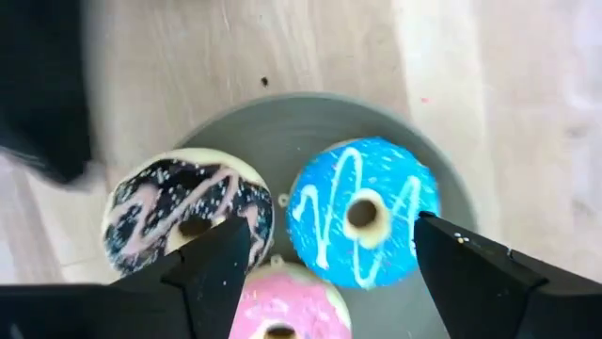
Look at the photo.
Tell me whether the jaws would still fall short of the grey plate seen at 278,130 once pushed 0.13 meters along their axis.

Nope.

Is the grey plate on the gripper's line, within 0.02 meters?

Nope.

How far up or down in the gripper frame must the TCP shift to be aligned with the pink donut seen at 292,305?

Down 0.062 meters.

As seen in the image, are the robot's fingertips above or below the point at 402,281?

Above.

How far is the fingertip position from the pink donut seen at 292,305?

0.069 meters.

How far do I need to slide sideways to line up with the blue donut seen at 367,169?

Right 0.020 meters.

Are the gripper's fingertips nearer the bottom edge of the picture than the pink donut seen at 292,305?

Nope.

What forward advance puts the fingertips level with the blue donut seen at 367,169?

0.038 meters.

